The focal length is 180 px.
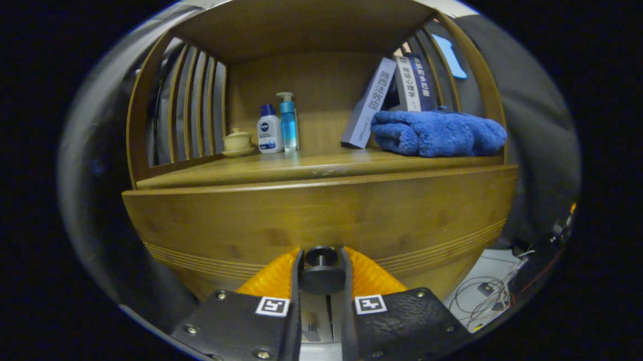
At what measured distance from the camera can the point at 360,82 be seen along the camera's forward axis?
488 mm

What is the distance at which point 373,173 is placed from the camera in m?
0.14

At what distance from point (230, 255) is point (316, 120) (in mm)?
475

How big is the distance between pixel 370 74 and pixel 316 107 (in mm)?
227

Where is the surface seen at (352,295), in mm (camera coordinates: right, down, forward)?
(16, 69, 75)

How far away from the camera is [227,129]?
479 mm

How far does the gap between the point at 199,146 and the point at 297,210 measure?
35.8 cm

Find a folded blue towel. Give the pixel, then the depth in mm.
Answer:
(439,132), 155 mm

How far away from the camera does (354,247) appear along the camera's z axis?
0.14 meters

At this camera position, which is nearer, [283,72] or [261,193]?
[261,193]

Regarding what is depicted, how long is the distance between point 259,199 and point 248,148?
0.36m

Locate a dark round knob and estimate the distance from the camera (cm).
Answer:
(321, 259), 12.8 cm

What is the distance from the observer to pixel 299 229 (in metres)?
0.14

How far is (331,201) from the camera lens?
135mm

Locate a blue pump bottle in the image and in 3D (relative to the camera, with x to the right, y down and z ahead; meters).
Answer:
(288,121), at (-0.089, -0.181, 0.455)

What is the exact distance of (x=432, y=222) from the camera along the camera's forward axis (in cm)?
14.3

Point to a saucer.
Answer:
[239,153]

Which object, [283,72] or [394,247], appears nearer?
[394,247]

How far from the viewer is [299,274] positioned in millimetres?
106

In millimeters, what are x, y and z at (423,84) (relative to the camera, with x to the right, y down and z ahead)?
(239, -261, 313)

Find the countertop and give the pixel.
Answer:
(297, 168)

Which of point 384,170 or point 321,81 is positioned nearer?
point 384,170
